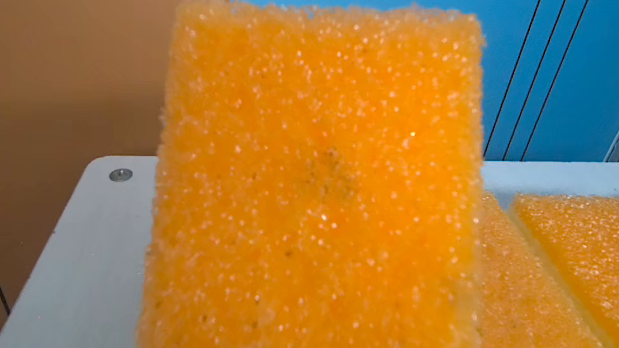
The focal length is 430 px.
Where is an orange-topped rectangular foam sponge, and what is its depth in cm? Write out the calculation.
Position in the image: (309, 338)
Edge pixels: (146, 275), (476, 286)
Apparent size = √((476 − 146)² + (286 − 275)²) = 330 px
Physical size ≈ 6.5 cm
Distance from the camera = focal length × physical size ÷ apparent size = 430 × 6.5 ÷ 330 = 8.5 cm
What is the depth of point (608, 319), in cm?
15.7
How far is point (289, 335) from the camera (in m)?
0.079
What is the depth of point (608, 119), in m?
0.589
